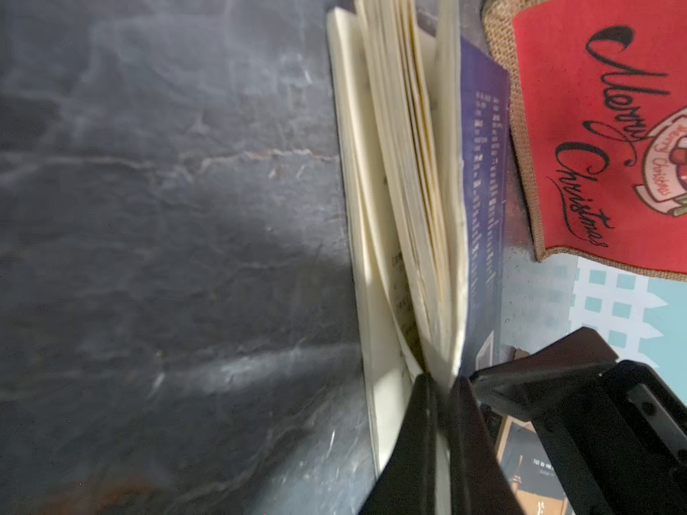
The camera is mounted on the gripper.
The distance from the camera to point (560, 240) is 28 centimeters.
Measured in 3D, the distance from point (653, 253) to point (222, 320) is 31 centimeters.
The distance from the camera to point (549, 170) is 23 centimeters.
